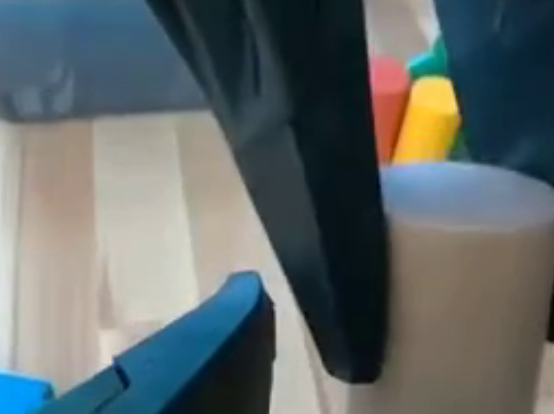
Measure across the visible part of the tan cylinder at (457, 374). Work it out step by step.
True span ~ 2.2 cm
Opposite edges: (386, 364), (535, 385)
Apparent span = sqrt((535 - 386)**2 + (385 - 364)**2) = 150 px
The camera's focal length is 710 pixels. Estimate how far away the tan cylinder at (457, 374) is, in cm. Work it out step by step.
Distance = focal length * true span / apparent span = 710 * 2.2 / 150 = 10.4 cm
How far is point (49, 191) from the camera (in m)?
0.352
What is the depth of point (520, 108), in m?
0.120
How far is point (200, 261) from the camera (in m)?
0.340
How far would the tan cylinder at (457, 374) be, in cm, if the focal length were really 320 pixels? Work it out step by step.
Distance = focal length * true span / apparent span = 320 * 2.2 / 150 = 4.7 cm
